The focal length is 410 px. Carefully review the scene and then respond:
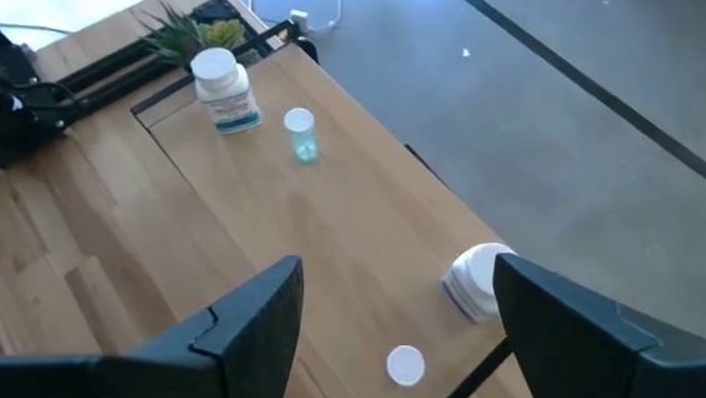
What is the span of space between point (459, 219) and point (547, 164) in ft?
4.399

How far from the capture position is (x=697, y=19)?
1860 mm

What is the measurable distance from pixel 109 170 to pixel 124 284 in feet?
0.582

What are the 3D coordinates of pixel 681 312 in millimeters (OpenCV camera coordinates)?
(1107, 381, 1313)

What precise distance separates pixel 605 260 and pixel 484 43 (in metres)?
1.068

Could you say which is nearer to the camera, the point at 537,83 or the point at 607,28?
the point at 537,83

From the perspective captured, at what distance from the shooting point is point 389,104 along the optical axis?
1.692 meters

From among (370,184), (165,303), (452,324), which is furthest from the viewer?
(165,303)

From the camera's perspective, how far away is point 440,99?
5.574ft

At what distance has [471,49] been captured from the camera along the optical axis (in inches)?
71.48

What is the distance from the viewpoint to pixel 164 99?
45.9cm

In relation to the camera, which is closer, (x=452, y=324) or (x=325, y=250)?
(x=452, y=324)

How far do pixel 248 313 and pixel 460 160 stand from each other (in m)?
1.573

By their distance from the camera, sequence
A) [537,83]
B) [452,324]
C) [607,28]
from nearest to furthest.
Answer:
[452,324] < [537,83] < [607,28]

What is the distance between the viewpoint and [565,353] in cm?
7.4

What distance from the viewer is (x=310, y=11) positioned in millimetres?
1931

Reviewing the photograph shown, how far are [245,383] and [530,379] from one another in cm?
6.0

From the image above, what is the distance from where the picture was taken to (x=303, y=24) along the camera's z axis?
6.053 feet

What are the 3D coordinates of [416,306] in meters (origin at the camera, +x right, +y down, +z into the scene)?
(0.057, 0.095, 0.360)

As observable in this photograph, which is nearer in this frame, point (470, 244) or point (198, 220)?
point (470, 244)

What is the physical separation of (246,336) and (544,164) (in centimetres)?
168.0

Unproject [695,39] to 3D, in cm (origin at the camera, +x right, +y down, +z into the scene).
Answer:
(158.6, -73.8, 180.6)

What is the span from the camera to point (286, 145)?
1.425ft
